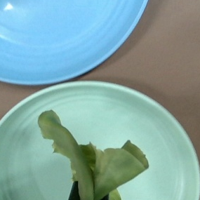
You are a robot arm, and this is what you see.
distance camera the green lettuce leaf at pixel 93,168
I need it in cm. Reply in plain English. In this image, the depth of the green lettuce leaf at pixel 93,168 is roughly 14.4 cm.
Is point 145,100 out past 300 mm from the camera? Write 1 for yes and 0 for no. 0
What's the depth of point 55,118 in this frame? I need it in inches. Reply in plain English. The depth of point 55,118 is 6.0 in.
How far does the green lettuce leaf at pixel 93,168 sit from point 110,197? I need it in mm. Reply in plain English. Point 110,197 and the green lettuce leaf at pixel 93,168 are 18 mm apart.
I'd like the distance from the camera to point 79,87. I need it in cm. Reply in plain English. Point 79,87 has a depth from the camera of 22.4 cm.
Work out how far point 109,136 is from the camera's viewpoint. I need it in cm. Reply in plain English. The camera sees point 109,136 at a depth of 24.3 cm.
